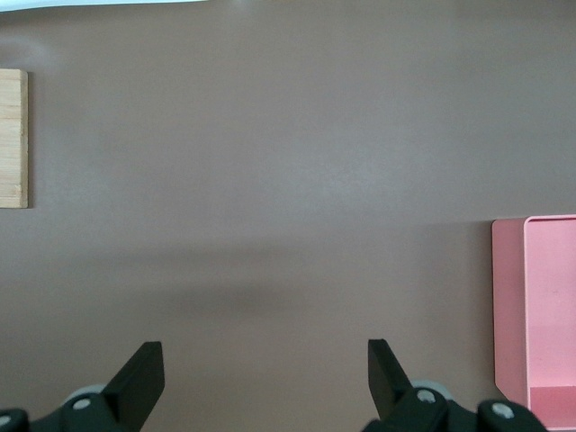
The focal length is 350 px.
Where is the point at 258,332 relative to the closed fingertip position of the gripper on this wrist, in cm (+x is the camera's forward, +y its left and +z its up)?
(45.3, 4.5, -14.4)

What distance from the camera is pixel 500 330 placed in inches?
22.93

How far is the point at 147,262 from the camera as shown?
2.018 feet

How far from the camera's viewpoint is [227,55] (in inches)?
23.66

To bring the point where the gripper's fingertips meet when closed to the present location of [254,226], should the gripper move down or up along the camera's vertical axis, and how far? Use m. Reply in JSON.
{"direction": "up", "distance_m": 0.044}

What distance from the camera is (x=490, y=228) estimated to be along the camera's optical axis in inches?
23.84

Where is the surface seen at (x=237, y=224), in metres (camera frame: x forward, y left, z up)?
(0.611, 0.093, -0.012)

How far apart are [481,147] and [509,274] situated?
0.219 metres

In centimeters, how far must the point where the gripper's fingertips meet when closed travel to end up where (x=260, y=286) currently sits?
45.6

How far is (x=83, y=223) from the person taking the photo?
2.015 ft

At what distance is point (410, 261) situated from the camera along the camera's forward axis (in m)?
0.609

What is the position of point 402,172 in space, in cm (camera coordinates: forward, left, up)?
(60.5, -19.5, 7.8)

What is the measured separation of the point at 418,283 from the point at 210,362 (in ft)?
1.297

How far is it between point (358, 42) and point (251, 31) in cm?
18.6

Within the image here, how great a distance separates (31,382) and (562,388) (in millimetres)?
947

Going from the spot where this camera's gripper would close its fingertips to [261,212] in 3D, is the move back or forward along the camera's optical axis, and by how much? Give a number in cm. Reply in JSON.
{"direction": "forward", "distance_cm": 44.6}

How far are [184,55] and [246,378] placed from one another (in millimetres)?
580

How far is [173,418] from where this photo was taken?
0.623m

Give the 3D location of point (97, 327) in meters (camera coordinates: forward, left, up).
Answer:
(0.620, 0.346, -0.197)

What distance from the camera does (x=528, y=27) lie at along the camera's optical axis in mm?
592

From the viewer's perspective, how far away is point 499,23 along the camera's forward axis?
1.945 feet

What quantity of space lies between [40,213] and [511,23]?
2.914ft
